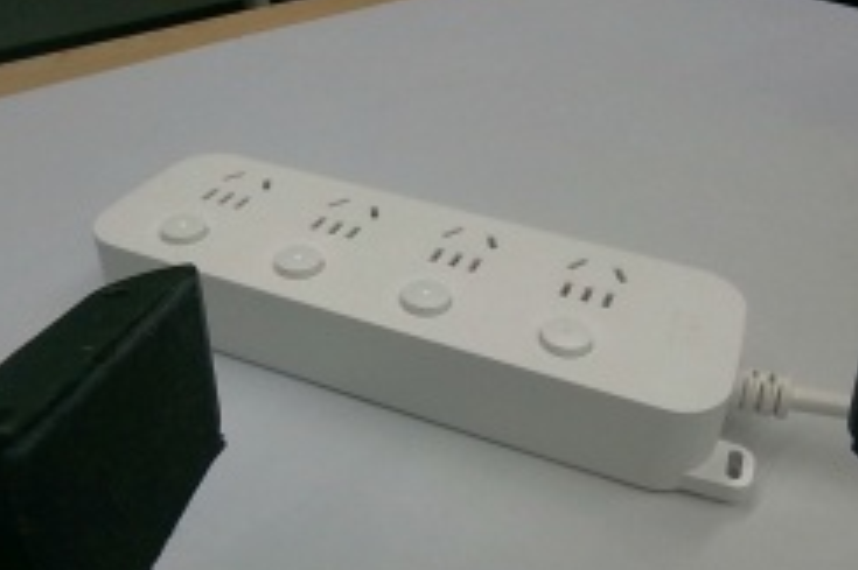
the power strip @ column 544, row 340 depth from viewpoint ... 208 mm
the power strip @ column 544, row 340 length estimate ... 201 mm
